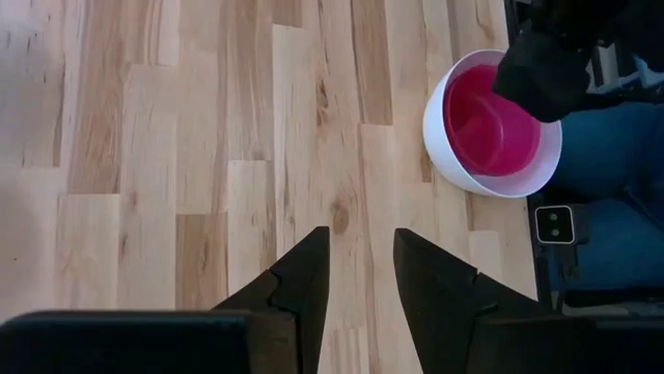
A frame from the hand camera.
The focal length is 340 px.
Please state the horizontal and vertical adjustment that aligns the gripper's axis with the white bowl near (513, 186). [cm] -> right by 17.6, then down by 6.0
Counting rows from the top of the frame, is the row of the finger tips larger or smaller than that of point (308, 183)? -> larger
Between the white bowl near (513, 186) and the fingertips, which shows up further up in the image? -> the white bowl near (513, 186)
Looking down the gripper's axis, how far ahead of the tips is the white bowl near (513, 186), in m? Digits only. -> 0.235
